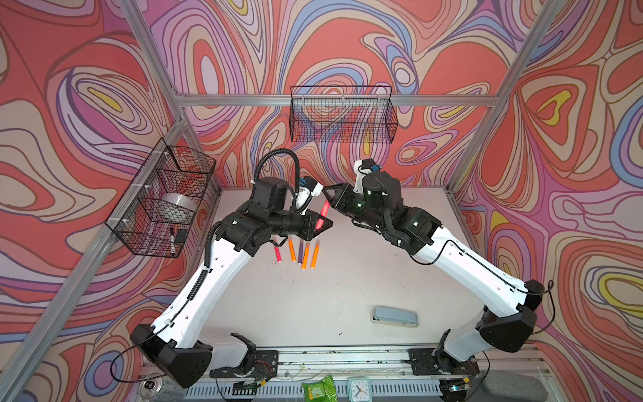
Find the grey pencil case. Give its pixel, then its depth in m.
(393, 316), 0.799 m
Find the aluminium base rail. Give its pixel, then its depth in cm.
(390, 371), 73.4 cm
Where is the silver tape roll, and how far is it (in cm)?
(178, 207), 71.3 cm
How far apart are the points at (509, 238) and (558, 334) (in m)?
0.312
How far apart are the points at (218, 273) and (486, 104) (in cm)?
108.9
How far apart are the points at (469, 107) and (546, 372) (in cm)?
94.1
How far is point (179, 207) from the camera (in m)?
0.712
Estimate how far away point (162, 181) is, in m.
0.790
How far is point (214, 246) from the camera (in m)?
0.446
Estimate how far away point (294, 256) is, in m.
0.980
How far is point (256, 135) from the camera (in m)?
1.056
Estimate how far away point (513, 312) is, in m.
0.409
